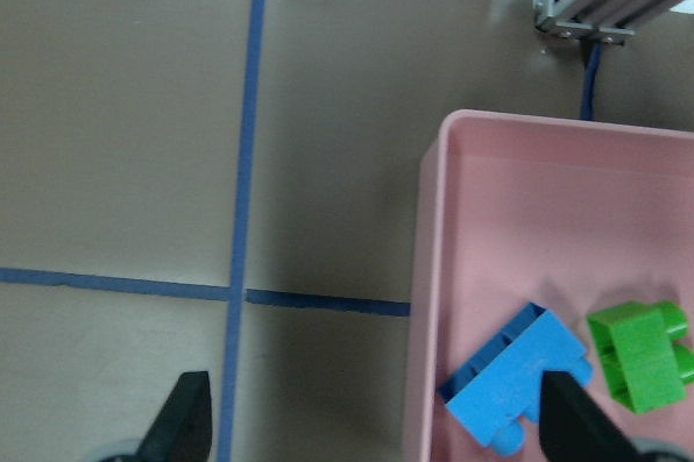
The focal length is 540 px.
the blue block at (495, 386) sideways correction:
8.9 centimeters to the right
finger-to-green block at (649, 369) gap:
27.7 centimeters
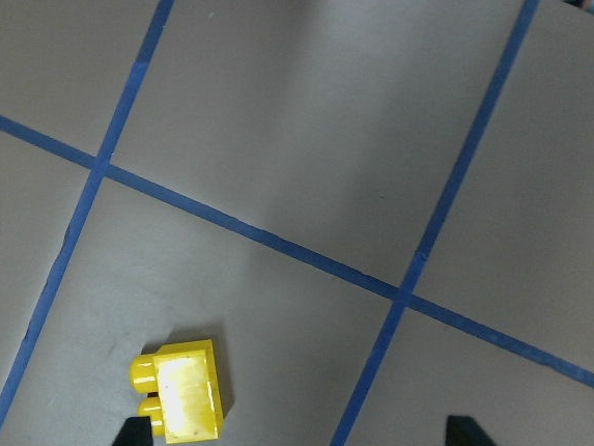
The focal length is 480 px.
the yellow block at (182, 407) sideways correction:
6.9 centimeters to the left
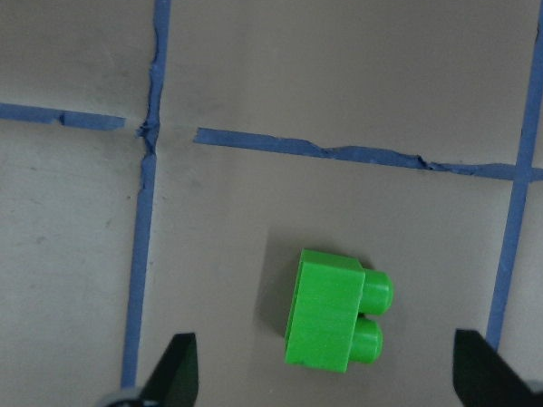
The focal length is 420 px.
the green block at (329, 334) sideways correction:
1.0 centimeters to the right
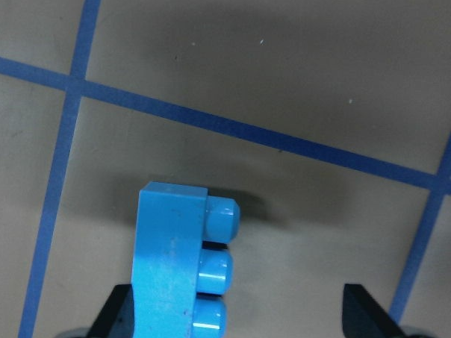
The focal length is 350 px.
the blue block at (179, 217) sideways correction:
3.2 centimeters to the left
